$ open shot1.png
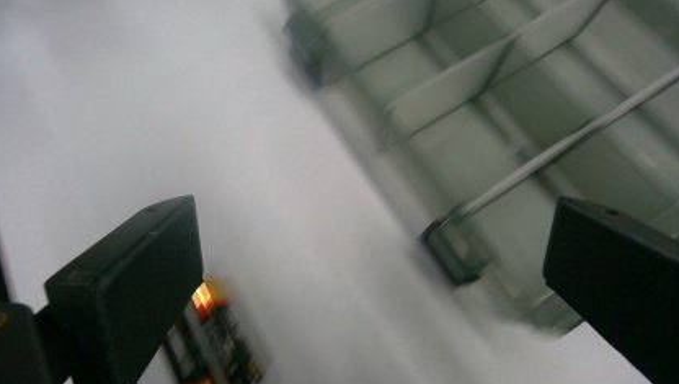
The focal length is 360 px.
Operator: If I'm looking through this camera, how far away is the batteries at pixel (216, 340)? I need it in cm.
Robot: About 14.9 centimeters
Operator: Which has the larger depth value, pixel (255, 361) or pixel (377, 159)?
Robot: Pixel (377, 159)
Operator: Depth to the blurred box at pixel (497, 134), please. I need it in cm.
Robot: About 17.7 centimeters
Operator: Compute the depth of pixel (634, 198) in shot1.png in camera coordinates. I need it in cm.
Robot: About 16.1 centimeters
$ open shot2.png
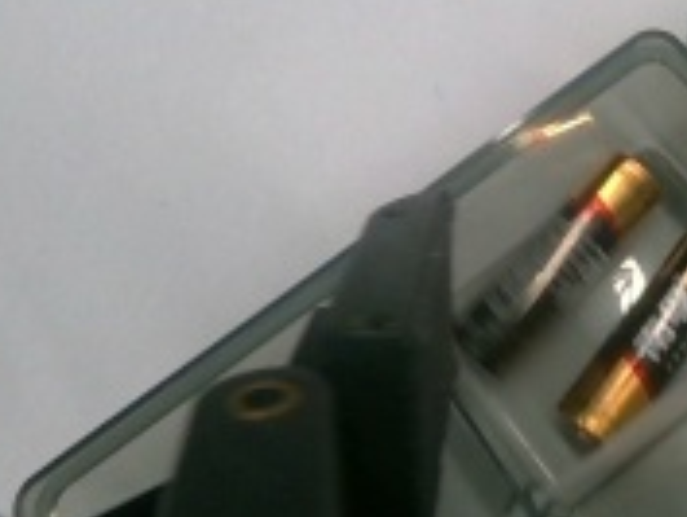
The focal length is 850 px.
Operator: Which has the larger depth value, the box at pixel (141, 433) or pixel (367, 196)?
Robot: Pixel (367, 196)
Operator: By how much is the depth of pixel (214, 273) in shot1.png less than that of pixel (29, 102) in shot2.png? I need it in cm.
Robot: 5.7 centimeters
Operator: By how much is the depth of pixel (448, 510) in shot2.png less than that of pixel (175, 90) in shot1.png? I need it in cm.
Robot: 3.7 centimeters
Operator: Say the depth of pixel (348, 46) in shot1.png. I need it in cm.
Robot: About 17.2 centimeters
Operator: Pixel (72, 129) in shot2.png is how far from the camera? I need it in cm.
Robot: About 21.5 centimeters
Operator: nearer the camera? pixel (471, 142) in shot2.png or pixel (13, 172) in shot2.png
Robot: Pixel (471, 142) in shot2.png
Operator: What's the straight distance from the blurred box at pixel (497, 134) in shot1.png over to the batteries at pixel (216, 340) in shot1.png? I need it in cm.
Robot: About 16.2 centimeters
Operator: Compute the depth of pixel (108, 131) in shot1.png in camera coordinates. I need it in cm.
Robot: About 19.0 centimeters
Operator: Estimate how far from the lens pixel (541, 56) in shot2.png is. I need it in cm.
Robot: About 18.3 centimeters
